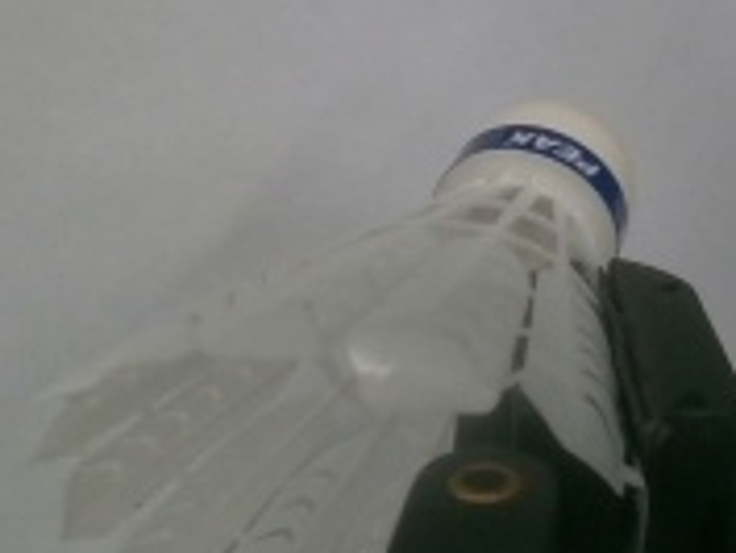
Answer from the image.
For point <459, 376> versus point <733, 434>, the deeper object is point <459, 376>.
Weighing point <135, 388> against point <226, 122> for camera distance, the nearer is point <135, 388>.
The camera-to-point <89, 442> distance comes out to 4.8 inches.
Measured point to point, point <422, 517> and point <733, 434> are 1.1 inches apart.
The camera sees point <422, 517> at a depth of 2.7 inches.
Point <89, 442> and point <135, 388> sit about 0.4 inches from each other.
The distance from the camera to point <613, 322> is 3.7 inches.
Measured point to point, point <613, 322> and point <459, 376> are 0.7 inches apart.
